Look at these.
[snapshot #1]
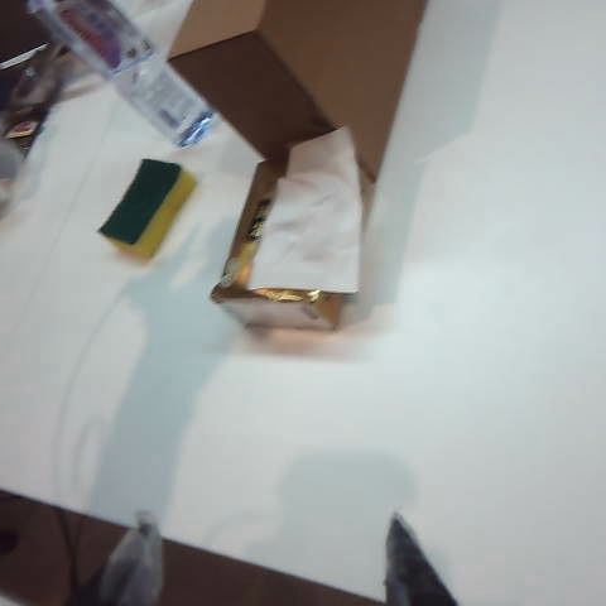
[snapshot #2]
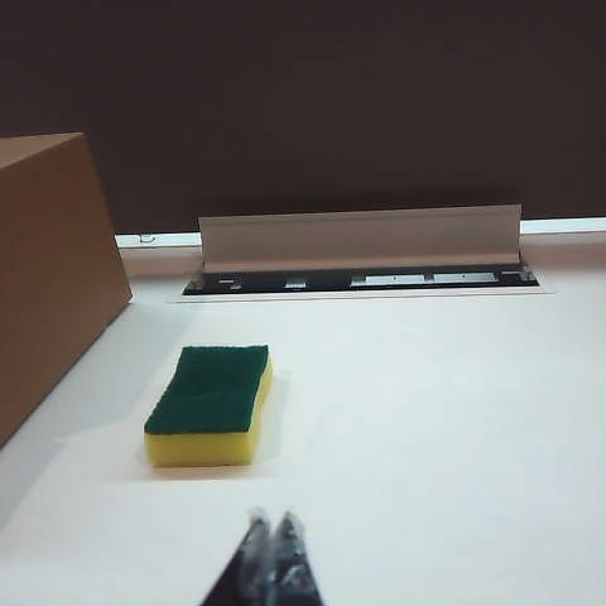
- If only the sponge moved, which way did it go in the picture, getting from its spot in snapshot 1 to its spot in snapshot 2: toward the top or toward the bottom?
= toward the bottom
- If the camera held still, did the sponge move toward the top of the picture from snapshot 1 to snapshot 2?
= no
